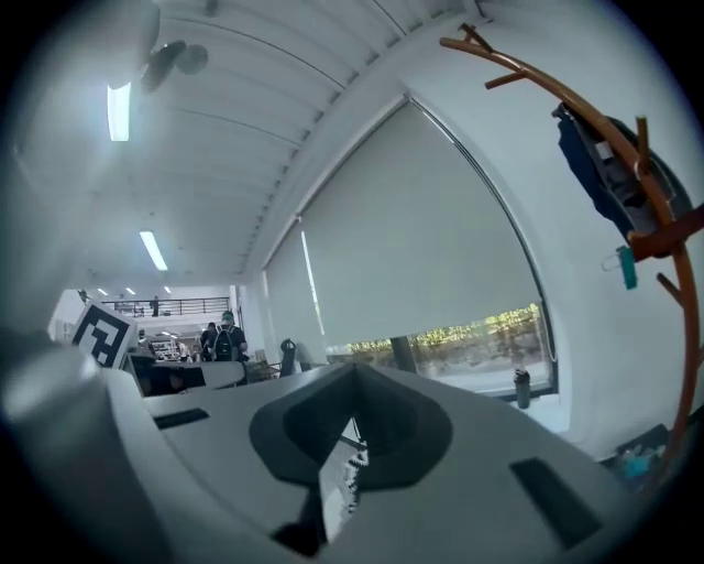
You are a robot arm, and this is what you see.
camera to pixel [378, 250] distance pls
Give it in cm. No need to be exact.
114 centimetres
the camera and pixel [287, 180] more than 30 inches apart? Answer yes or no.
yes
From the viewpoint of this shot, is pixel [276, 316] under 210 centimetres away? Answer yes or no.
no
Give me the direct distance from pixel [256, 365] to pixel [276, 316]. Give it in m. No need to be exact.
0.85 metres
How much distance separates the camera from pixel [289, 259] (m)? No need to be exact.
2.21 metres
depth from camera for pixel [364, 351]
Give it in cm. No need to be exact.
139 centimetres
